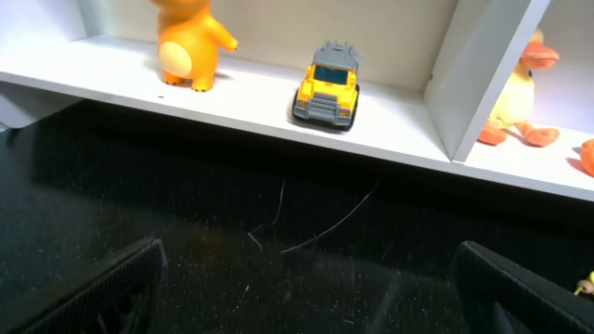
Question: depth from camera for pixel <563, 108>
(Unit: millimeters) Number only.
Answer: 380

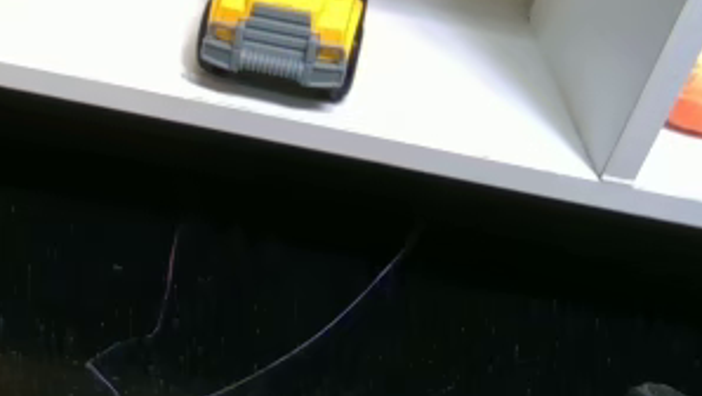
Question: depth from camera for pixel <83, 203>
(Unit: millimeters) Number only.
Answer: 376

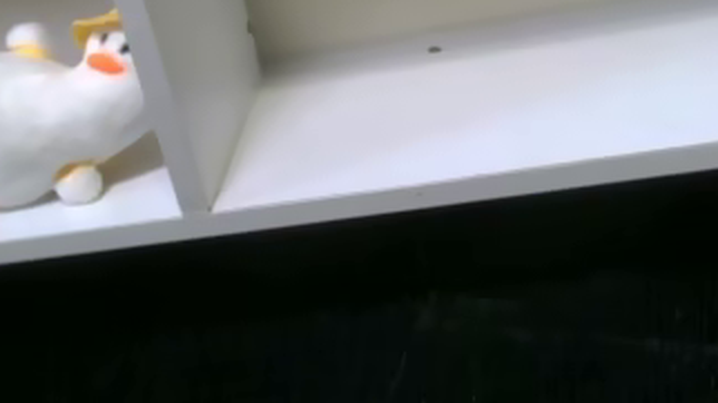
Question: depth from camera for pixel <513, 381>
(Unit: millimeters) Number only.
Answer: 330

